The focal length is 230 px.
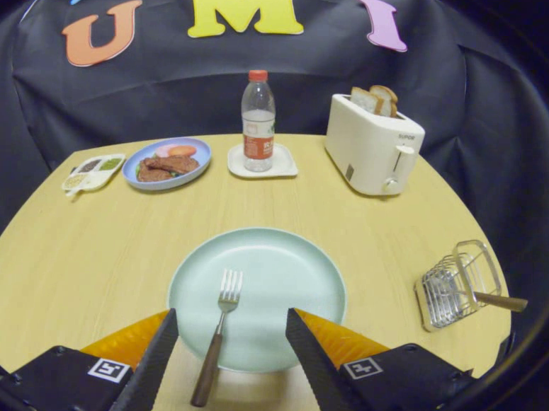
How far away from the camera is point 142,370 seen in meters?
0.056

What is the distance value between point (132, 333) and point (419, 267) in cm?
38.5

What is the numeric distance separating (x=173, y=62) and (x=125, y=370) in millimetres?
791

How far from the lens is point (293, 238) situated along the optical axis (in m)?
0.305

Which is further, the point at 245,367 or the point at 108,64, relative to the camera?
the point at 108,64

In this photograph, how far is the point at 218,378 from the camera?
16.5cm

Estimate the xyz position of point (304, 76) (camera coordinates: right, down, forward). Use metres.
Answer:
(0.116, -0.469, 0.613)

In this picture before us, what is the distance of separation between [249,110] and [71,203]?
1.458 feet

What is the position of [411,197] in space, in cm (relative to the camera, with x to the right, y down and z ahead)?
(31.6, -2.4, 44.8)

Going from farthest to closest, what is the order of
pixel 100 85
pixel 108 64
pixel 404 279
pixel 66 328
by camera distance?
pixel 100 85 > pixel 108 64 > pixel 404 279 > pixel 66 328

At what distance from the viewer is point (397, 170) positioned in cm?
37.3

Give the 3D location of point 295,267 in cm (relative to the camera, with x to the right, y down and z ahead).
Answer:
(3.0, 9.2, 28.7)

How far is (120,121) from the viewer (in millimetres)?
602

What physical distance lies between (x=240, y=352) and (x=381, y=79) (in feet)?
3.020

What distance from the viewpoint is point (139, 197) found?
0.392 metres

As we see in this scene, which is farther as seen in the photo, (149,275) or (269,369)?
(149,275)

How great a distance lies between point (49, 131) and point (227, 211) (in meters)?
0.887

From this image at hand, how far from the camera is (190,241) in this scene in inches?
12.49

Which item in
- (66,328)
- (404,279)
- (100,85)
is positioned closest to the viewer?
(66,328)

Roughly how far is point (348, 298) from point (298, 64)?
28.30 inches

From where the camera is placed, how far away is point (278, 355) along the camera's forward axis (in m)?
0.190

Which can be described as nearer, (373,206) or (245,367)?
(245,367)

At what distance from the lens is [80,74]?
16.75 inches
